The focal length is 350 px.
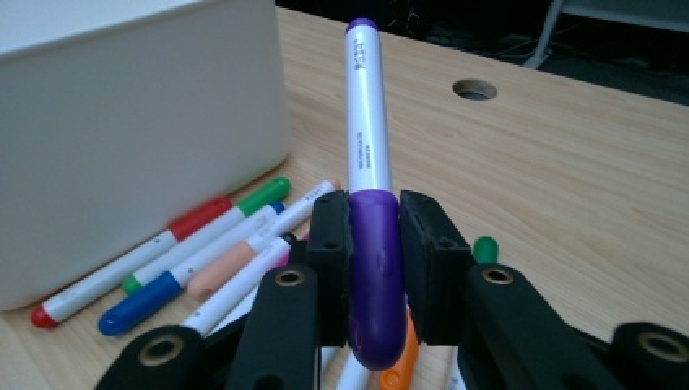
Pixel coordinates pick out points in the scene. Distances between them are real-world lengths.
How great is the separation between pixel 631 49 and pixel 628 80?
0.794ft

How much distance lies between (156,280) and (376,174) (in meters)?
0.185

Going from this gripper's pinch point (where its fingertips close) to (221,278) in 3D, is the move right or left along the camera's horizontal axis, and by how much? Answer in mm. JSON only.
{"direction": "left", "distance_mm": 86}

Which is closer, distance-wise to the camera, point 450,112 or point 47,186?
point 47,186

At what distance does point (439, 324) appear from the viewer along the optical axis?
7.5 cm

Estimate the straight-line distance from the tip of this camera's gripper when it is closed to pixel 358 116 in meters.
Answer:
0.034

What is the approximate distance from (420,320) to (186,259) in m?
0.197

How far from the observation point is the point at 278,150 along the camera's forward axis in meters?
0.294

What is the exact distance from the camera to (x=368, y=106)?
4.77 inches

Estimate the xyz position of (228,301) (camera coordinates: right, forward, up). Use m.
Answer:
(-0.069, 0.212, -0.064)

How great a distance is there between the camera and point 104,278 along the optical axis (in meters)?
0.225

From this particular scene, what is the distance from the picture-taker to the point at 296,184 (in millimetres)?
299

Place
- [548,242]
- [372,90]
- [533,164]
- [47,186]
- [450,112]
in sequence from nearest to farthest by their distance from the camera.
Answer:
[372,90]
[47,186]
[548,242]
[533,164]
[450,112]

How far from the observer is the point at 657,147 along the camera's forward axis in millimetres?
320

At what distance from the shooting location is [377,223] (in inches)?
3.59

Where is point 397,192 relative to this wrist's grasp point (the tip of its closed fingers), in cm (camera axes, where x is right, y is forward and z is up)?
(3.5, 17.7, 0.8)

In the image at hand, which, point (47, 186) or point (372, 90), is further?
point (47, 186)

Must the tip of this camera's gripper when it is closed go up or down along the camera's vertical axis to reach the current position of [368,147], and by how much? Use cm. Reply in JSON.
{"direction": "up", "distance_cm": 2.1}

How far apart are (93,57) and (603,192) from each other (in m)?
0.354

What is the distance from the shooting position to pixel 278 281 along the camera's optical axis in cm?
6.7

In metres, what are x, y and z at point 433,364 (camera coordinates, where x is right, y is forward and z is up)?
(0.050, 0.196, -0.095)

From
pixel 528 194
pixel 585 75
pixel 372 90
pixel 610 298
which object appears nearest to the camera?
pixel 372 90

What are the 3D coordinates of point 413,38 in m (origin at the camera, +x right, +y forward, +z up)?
(0.381, 1.928, 0.858)

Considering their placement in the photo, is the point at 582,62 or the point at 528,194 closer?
the point at 528,194

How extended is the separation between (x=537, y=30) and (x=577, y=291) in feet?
6.965

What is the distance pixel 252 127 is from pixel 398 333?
0.699ft

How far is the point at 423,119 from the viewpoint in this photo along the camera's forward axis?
1.181 ft
